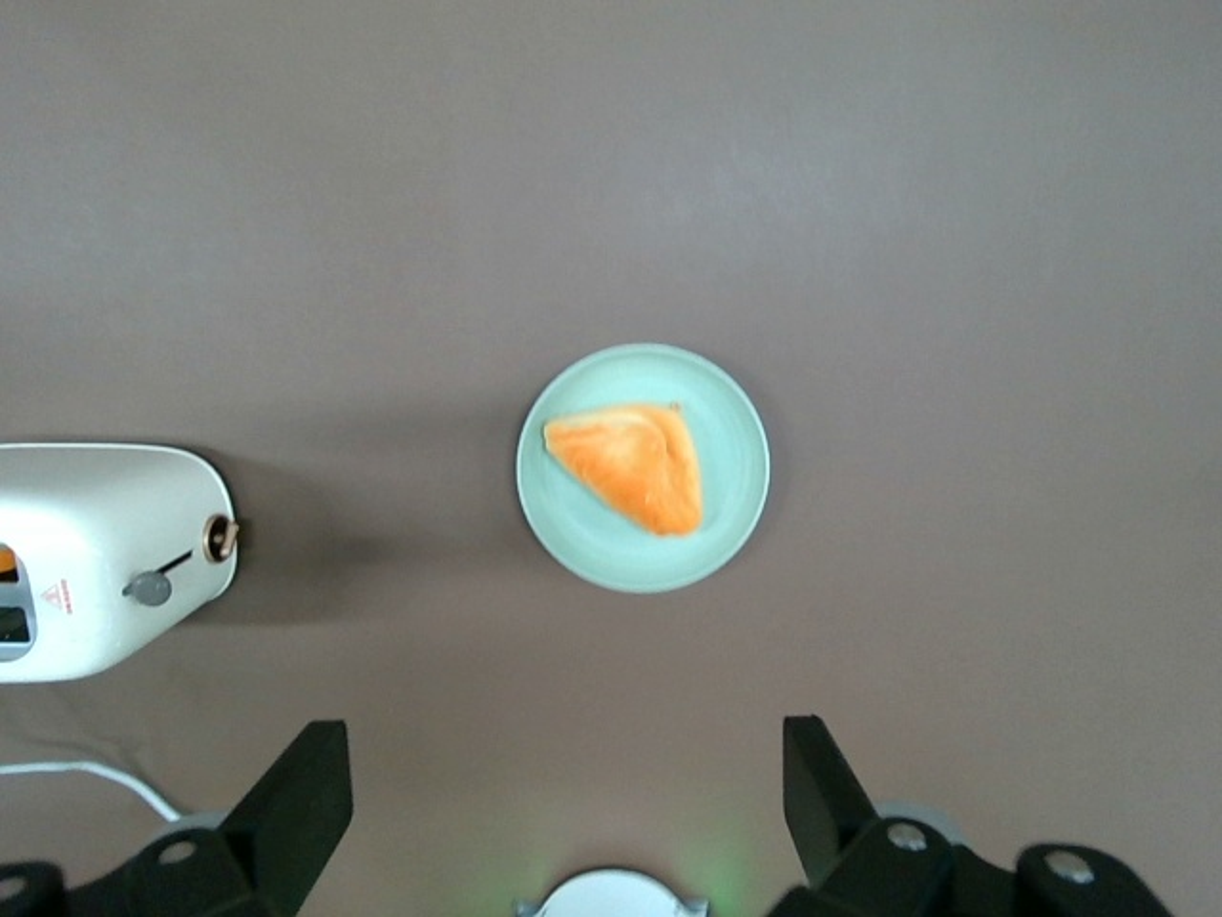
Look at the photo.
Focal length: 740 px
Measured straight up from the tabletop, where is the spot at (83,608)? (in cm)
16.0
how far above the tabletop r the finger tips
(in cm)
44.8
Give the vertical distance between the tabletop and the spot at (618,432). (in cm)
3.8
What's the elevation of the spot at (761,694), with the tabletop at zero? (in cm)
0.0
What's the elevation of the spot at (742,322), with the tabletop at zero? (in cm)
0.0
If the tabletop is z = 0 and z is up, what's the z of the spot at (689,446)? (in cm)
2.5
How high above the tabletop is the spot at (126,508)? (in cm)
11.7
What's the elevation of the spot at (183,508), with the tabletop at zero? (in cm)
6.9
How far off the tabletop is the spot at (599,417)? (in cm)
2.4
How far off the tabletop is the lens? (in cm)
58.6
